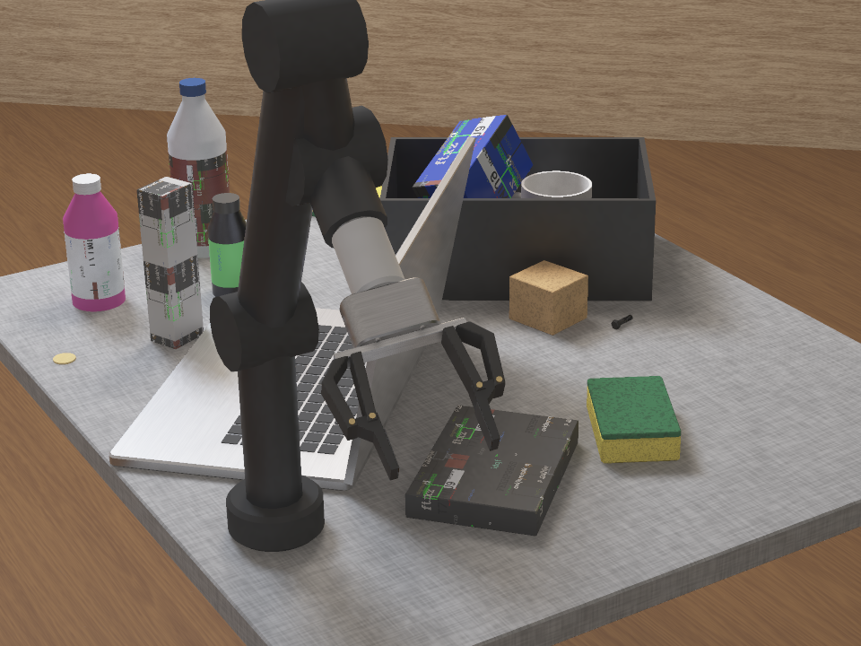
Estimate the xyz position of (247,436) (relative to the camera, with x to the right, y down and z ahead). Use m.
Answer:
(-0.155, 0.096, 1.531)

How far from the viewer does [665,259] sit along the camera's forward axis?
82.80 inches

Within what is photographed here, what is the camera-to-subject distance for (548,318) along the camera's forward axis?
192.3cm

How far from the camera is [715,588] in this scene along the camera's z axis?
281.5cm

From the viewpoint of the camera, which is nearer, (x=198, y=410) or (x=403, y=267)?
(x=403, y=267)

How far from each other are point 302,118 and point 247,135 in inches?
135.41

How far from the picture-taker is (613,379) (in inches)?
69.50

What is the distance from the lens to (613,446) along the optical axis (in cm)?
167.3

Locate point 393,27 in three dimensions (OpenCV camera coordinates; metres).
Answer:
(-0.096, -0.765, 4.666)

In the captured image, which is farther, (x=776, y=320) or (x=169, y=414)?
(x=776, y=320)

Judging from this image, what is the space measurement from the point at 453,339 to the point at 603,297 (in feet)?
2.405

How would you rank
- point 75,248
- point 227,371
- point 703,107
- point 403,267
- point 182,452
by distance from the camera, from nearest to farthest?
1. point 403,267
2. point 182,452
3. point 227,371
4. point 75,248
5. point 703,107

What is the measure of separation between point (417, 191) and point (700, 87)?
2682 mm

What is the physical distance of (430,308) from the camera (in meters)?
1.302

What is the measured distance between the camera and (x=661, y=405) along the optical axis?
5.629 ft

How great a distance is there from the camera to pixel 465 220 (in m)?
1.969

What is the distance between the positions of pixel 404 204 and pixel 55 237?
2315 millimetres
